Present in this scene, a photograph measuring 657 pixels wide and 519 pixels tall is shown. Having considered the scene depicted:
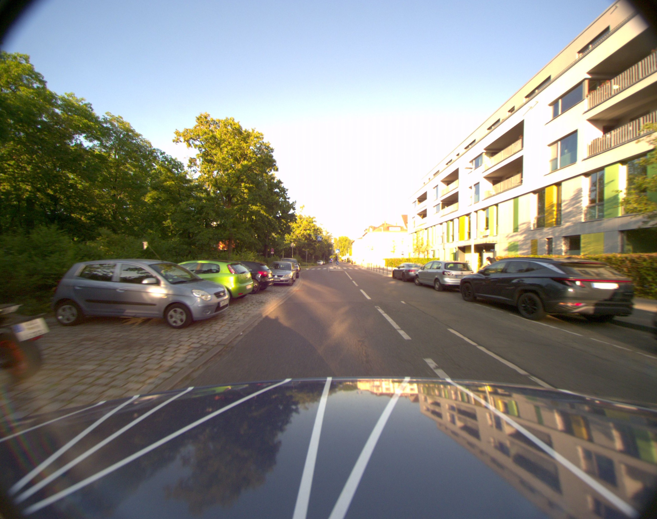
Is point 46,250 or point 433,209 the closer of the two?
point 46,250

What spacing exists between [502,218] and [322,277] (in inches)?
681

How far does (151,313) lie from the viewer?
5.00 metres

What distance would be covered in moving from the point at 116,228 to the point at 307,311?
24.6 metres

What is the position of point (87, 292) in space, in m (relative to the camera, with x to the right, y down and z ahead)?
(-5.23, 0.65, 4.97)

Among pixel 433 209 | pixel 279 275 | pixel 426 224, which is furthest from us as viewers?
pixel 426 224

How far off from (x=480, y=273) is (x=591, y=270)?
2.76 meters

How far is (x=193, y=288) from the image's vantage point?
223 inches

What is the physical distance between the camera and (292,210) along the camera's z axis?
27.6m

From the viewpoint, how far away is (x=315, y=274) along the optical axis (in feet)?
85.0

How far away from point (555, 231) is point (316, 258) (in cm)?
6394

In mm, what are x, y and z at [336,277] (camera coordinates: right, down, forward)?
(542, 1267, 19547)

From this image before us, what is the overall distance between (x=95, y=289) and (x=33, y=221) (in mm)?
23933

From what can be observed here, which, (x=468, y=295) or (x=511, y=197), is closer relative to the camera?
(x=468, y=295)

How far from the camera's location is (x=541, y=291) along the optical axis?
216 inches

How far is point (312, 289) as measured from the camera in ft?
44.6

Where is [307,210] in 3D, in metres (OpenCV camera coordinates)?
(-5.10, -11.78, 53.05)

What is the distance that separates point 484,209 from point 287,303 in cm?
2395

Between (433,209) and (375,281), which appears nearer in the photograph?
(375,281)

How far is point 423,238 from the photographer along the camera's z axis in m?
33.6

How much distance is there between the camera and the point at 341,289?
12349mm

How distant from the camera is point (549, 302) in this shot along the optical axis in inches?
217

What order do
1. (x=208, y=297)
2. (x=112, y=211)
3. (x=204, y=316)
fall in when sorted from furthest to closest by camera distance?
1. (x=112, y=211)
2. (x=208, y=297)
3. (x=204, y=316)
